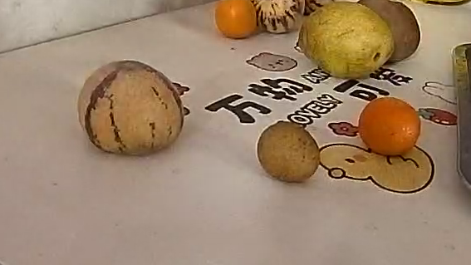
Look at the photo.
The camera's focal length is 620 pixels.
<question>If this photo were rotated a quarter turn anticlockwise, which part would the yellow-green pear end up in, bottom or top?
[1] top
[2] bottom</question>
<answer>1</answer>
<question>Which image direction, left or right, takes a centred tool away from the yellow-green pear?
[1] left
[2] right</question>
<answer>1</answer>
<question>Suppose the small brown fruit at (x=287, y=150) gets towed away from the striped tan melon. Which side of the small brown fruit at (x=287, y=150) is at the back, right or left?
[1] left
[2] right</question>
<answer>1</answer>
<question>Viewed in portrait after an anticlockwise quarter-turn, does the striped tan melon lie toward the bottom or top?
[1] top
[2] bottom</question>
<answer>2</answer>
